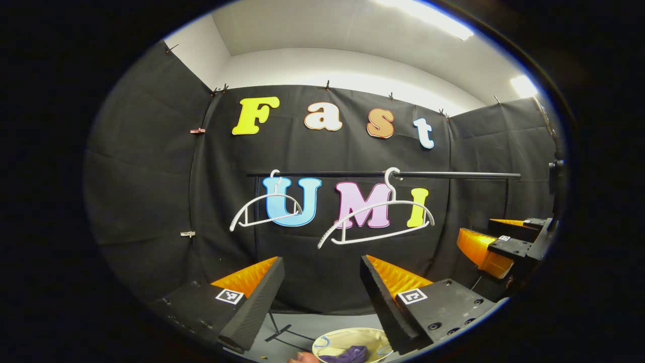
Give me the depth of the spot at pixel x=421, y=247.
Approx. 0.933 m
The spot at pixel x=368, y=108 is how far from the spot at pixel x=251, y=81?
Approx. 0.943 m
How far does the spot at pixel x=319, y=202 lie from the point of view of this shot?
Approx. 0.904 m
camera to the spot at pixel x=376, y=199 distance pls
Approx. 0.915 m
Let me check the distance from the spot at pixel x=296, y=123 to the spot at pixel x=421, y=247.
Approx. 1.296 m
